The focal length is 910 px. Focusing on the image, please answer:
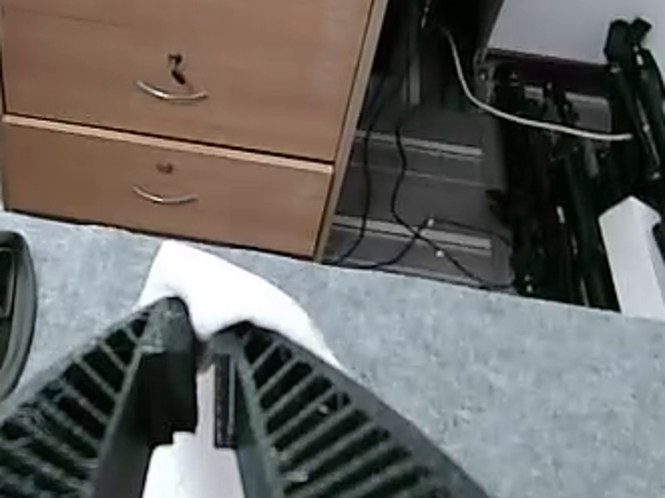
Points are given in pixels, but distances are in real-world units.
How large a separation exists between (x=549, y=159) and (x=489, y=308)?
1164 mm

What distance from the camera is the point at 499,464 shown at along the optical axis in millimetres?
474

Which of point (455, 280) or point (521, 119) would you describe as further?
point (521, 119)

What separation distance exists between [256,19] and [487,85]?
2.633 ft

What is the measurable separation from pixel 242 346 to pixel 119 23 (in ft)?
3.54

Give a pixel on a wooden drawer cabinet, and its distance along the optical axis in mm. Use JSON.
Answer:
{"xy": [181, 37], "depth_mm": 1143}

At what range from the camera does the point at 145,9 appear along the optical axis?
111.4 centimetres

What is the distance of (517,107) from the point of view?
5.821 feet

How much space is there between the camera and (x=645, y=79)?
5.393 feet

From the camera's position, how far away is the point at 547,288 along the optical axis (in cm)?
146.4

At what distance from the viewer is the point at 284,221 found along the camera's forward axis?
1356 mm

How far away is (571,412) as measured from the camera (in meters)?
0.50

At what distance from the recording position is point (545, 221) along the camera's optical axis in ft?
5.08

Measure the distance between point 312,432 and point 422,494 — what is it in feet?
0.05

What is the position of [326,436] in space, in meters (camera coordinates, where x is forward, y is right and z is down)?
(0.103, -0.001, 0.021)

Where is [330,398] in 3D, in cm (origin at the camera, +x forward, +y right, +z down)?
(11.0, 0.0, 1.7)

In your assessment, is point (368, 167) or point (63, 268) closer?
point (63, 268)

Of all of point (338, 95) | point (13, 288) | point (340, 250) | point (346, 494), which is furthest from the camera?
point (340, 250)
